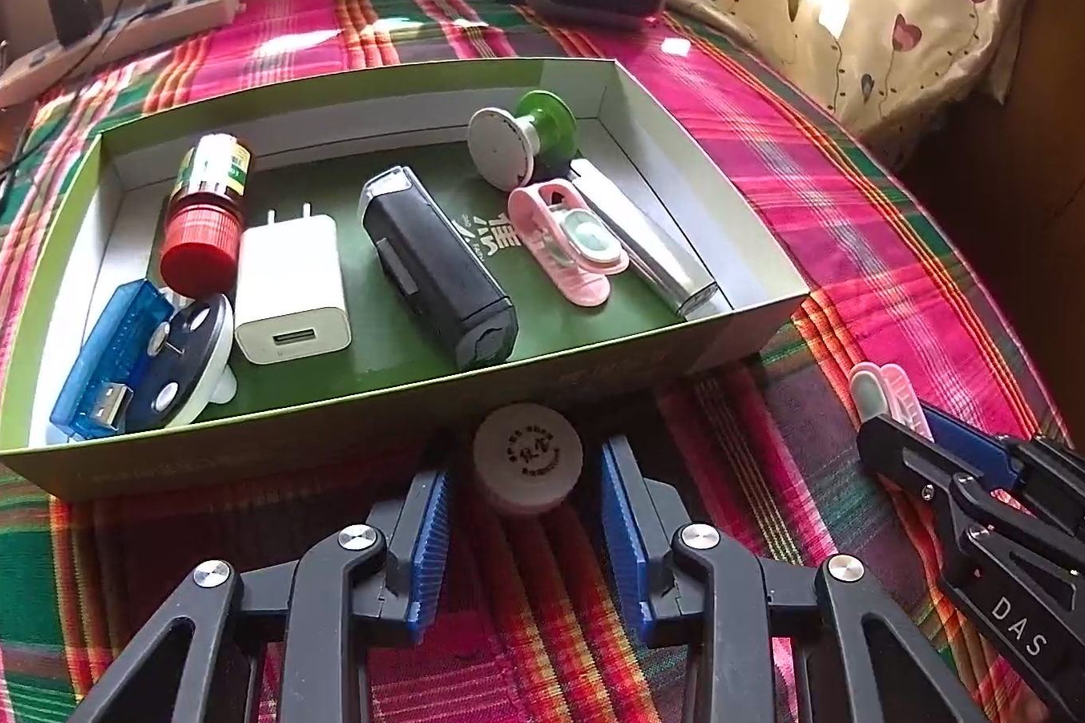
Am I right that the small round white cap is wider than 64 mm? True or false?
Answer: false
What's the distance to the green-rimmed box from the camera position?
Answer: 110 mm
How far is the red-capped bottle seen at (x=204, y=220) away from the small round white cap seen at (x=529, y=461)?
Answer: 118 mm
